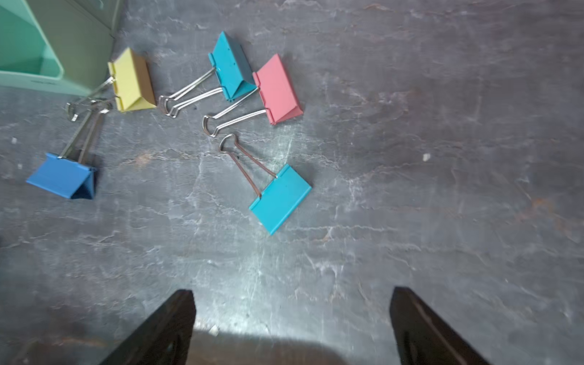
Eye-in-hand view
<question>Quick sanity check: the pink clip at x=278, y=89 more than 6 inches out from the camera?</question>
<answer>Yes.</answer>
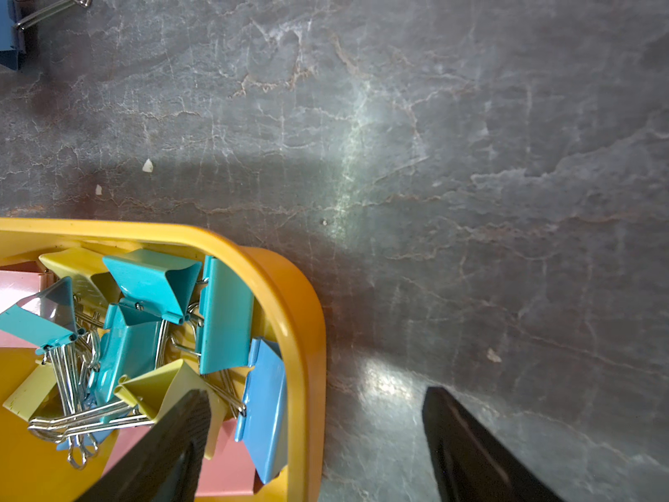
<question>Quick sanity check: the point at x=300, y=139 more than 8 inches out from the camera?</question>
<answer>No.</answer>
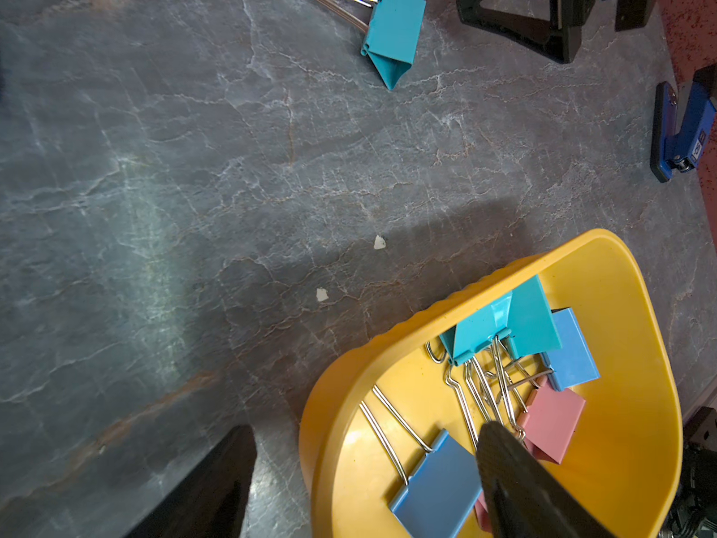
<question>Quick sanity check: the blue clip at x=439, y=484 more than 5 inches out from the camera?</question>
<answer>Yes.</answer>
